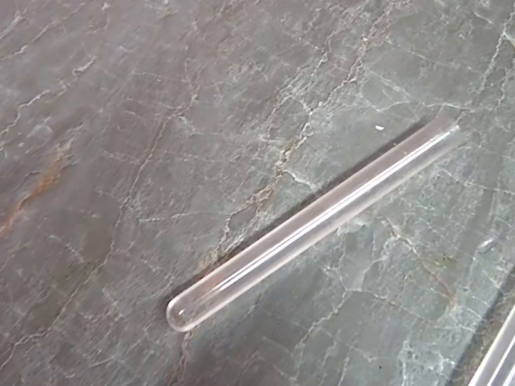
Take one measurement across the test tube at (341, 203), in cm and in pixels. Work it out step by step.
Actual size ~ 15.9 cm
Edge pixels: (169, 322), (456, 124)
Size in pixels = sqrt((456 - 169)**2 + (322 - 124)**2) = 349 px
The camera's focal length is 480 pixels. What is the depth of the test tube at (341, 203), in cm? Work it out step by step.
Depth = focal length * actual size / size in pixels = 480 * 15.9 / 349 = 21.9 cm
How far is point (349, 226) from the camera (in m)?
0.219
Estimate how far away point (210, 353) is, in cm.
19.7
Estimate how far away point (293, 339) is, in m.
0.197
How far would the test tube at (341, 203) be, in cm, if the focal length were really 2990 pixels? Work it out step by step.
Depth = focal length * actual size / size in pixels = 2990 * 15.9 / 349 = 136.2 cm
